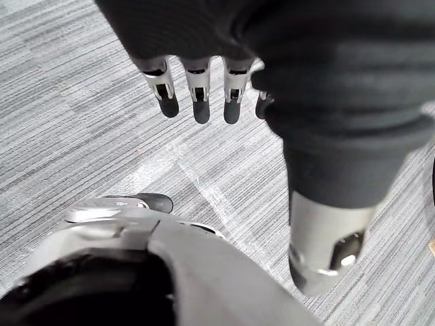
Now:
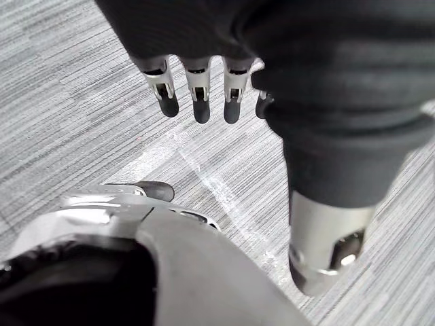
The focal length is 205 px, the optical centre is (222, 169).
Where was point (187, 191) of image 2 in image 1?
[186, 203]
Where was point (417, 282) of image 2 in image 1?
[408, 292]
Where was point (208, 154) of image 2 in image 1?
[207, 166]
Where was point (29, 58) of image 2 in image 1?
[29, 69]
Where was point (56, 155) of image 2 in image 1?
[55, 167]
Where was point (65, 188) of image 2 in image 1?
[63, 200]
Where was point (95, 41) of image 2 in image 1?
[97, 54]
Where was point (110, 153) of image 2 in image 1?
[109, 165]
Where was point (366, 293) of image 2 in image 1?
[359, 303]
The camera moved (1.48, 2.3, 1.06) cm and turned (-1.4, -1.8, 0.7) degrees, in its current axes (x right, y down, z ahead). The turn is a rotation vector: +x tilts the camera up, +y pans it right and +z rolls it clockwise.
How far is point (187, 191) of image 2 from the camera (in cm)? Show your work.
Match in image 1: (186, 203)
Lens distortion: small
Corrected for the turn = (186, 203) rotated by (1.4, 1.8, -0.7) degrees = (193, 198)
Disparity in y = 198 - 191 = 7 px, too small to triangulate
Depth ~ 60.9 cm
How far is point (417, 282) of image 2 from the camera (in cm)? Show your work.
Match in image 1: (408, 292)
Lens distortion: small
Corrected for the turn = (408, 292) rotated by (1.4, 1.8, -0.7) degrees = (419, 286)
Disparity in y = 286 - 282 = 4 px, too small to triangulate
Depth ~ 84.1 cm
